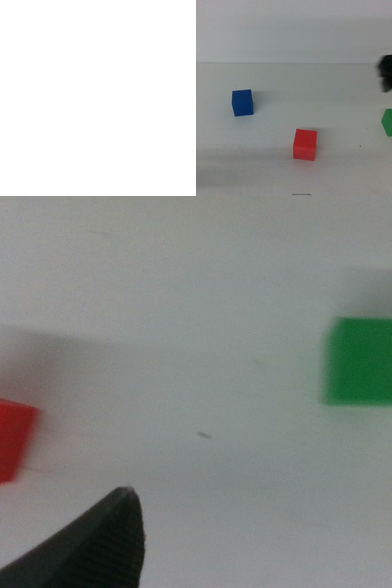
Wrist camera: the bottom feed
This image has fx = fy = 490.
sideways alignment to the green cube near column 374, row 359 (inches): right 2.3
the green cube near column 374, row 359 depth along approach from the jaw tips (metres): 0.182
